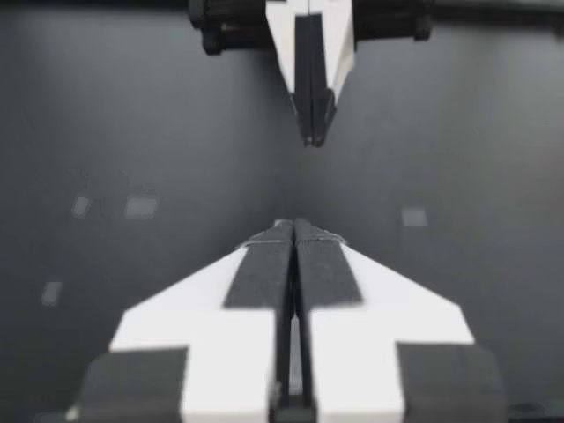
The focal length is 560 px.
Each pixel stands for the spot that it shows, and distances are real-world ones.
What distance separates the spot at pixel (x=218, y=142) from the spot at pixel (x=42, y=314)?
roughly 196 millimetres
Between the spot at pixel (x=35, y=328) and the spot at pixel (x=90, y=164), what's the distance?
roughly 149 millimetres
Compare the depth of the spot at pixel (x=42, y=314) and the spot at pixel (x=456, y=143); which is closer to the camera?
the spot at pixel (x=42, y=314)
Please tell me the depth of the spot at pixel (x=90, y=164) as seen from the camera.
roughly 459 millimetres
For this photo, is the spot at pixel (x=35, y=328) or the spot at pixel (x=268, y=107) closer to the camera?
the spot at pixel (x=35, y=328)
